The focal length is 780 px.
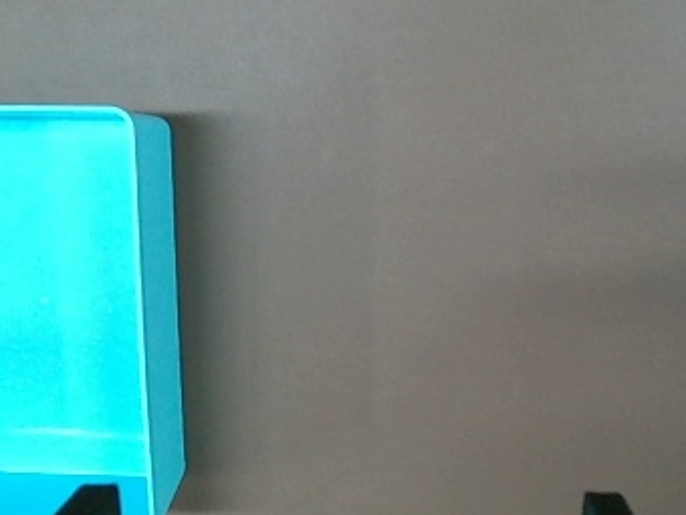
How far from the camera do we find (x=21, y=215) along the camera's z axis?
644 mm

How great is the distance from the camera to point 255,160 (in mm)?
612

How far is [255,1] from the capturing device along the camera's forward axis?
58.8 centimetres

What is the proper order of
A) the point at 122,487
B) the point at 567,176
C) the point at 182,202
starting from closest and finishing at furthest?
1. the point at 567,176
2. the point at 182,202
3. the point at 122,487

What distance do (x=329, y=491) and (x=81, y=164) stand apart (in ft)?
1.094

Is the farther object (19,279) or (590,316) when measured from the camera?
(19,279)

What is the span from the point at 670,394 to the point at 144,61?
490 millimetres

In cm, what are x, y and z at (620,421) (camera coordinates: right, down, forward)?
(22.5, 13.3, 62.1)

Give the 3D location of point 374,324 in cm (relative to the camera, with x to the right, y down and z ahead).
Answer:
(2.6, 5.3, 62.7)

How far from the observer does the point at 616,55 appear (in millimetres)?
566

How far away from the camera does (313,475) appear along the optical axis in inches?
25.96

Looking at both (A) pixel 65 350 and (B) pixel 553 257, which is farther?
(A) pixel 65 350

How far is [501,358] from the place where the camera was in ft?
2.038

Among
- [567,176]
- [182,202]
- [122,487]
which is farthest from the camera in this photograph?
[122,487]

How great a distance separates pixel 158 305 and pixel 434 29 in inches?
11.47

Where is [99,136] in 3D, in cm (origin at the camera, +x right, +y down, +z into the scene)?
(-18.9, -9.5, 62.4)

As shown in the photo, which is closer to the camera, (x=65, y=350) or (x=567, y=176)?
(x=567, y=176)

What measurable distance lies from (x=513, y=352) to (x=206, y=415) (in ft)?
0.843

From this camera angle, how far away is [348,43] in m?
0.586

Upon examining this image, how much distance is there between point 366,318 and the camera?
0.627 metres

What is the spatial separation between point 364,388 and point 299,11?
300mm

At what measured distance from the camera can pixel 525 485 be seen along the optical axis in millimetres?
641

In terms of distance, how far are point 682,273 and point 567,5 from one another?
224 millimetres
